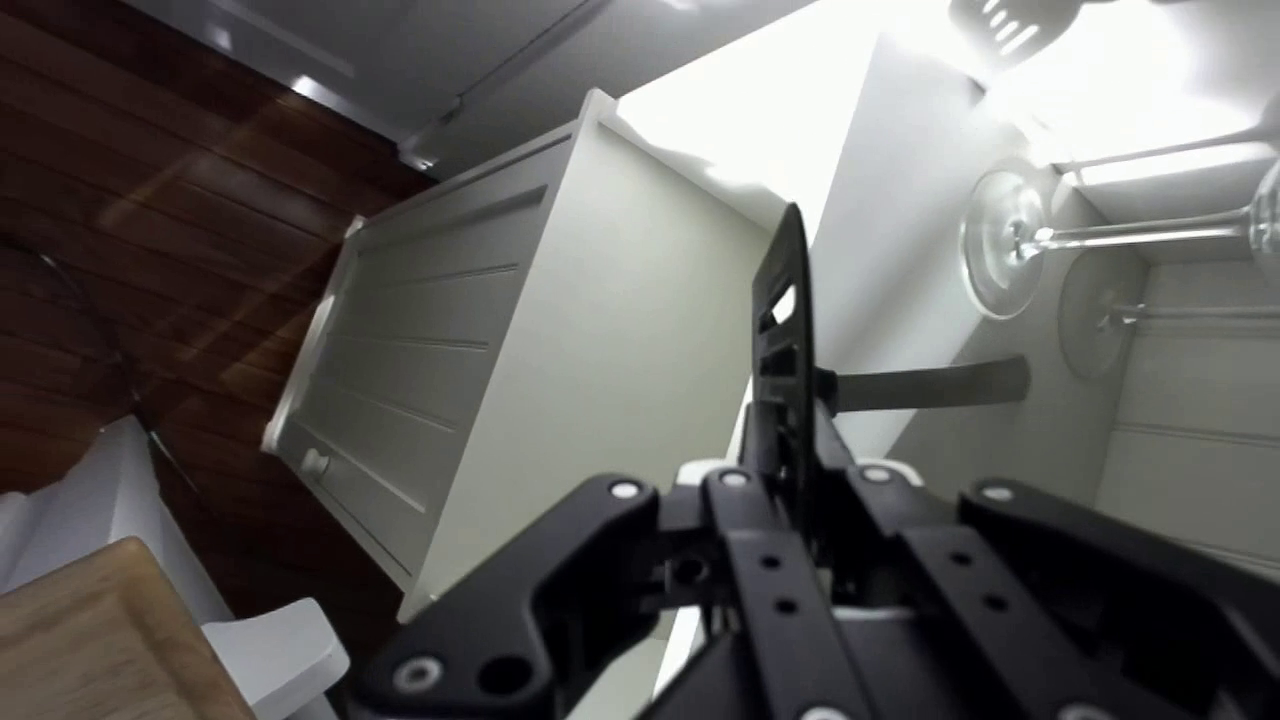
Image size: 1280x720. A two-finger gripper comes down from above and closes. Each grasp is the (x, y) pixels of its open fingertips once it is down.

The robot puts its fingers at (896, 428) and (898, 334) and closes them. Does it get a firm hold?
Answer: Yes

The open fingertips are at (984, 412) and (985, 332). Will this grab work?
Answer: No

